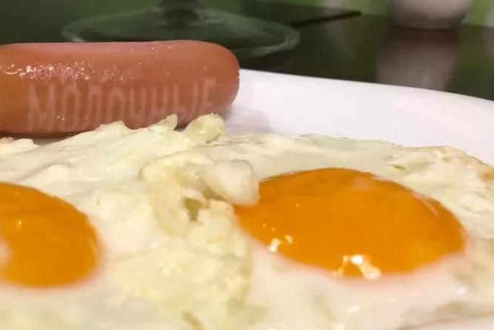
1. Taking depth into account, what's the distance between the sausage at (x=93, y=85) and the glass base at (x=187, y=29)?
15.3 centimetres
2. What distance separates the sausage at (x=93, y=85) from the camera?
26.8 centimetres
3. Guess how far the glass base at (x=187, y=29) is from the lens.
41.3 centimetres
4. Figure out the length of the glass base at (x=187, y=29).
9.3 centimetres
